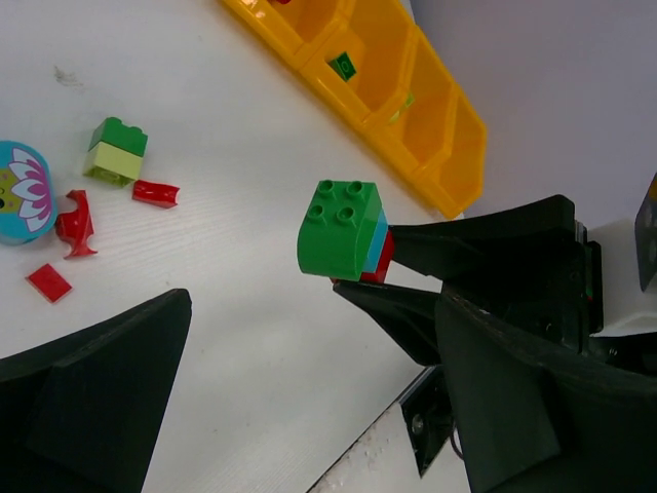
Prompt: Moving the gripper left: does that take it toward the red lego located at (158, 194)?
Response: yes

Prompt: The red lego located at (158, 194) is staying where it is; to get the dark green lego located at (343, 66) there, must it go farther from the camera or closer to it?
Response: closer

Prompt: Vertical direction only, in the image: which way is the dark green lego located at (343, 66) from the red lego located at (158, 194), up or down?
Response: up

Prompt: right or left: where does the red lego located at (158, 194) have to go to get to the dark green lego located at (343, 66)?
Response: right

